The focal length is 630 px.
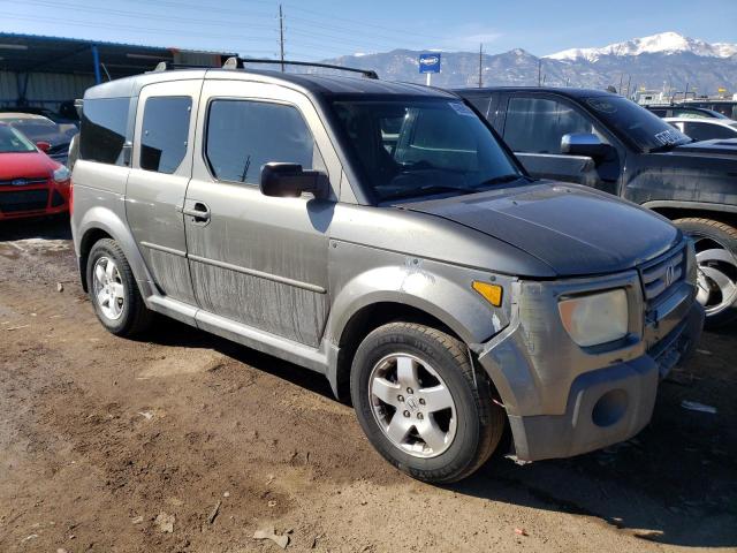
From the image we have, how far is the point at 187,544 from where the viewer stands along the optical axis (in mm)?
2668

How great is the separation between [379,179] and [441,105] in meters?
1.07

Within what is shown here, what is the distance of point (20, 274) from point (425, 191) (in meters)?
5.55

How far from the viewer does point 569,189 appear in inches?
151

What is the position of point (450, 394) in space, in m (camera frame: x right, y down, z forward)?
(0.37, 0.53, 2.82)

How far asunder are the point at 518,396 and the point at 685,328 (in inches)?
51.7

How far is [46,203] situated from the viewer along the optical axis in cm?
903

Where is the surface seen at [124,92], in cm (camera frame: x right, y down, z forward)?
(-183, -138, 470)

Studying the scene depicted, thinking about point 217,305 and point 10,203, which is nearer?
point 217,305

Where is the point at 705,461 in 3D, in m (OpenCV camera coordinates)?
(1.75, 0.96, 3.25)

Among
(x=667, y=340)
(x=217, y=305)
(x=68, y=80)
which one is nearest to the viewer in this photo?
(x=667, y=340)

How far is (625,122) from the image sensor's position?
5656 mm

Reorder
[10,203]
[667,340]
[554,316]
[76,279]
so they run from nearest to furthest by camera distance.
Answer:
[554,316], [667,340], [76,279], [10,203]

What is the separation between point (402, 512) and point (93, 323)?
3.68m

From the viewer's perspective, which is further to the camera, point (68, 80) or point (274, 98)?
point (68, 80)

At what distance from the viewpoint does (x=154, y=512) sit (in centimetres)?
288

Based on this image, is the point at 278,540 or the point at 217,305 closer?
the point at 278,540

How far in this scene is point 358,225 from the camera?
3.11 meters

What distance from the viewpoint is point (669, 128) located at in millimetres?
5977

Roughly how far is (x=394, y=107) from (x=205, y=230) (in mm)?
1381

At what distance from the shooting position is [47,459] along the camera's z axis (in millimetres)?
3303

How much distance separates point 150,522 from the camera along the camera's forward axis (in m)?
2.81

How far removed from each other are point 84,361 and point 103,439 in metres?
1.29
